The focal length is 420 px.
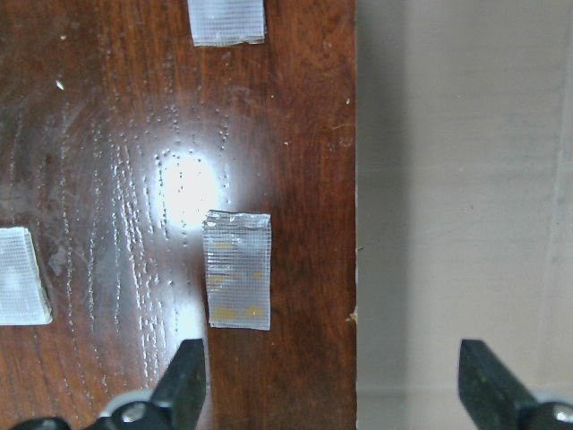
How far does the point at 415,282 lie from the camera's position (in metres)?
0.42

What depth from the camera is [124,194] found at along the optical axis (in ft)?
0.65

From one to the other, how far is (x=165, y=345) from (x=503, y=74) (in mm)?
347

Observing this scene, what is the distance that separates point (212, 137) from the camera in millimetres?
191

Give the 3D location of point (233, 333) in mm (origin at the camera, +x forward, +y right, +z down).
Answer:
(213, -31, 61)

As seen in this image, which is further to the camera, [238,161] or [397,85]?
[397,85]

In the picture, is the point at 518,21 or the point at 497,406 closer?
the point at 497,406

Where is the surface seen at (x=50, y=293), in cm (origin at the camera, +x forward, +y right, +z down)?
(21.1, -12.3, 4.0)

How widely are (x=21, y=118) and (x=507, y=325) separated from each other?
0.45 metres

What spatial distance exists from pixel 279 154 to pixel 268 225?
3.4 cm

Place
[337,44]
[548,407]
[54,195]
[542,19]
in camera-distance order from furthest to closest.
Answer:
[542,19] → [54,195] → [337,44] → [548,407]

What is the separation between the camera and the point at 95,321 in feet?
0.70

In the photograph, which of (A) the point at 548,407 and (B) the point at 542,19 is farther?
(B) the point at 542,19

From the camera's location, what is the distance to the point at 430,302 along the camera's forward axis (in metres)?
0.42

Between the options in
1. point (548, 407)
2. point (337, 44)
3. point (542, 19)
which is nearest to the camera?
point (548, 407)

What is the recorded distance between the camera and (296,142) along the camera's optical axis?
19.0 cm

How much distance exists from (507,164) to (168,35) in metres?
0.32

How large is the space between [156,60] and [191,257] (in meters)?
0.09

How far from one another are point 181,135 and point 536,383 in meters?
0.46

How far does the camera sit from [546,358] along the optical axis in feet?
1.44

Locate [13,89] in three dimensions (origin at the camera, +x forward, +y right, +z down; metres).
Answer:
(0.190, -0.128, -0.057)

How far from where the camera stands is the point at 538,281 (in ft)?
1.36

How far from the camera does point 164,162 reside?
0.20 metres
